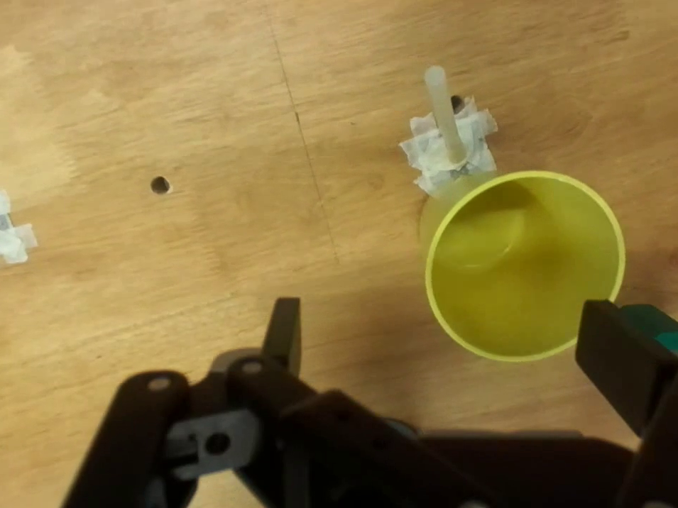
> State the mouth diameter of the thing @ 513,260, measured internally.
7.2cm.
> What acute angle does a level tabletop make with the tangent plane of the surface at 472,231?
1 degree.
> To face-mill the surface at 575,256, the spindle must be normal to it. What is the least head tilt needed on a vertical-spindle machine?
87 degrees.
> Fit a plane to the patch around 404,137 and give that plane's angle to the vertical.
90 degrees.
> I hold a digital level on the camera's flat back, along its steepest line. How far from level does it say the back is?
16 degrees.
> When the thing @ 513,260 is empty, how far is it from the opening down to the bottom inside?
7.9cm.
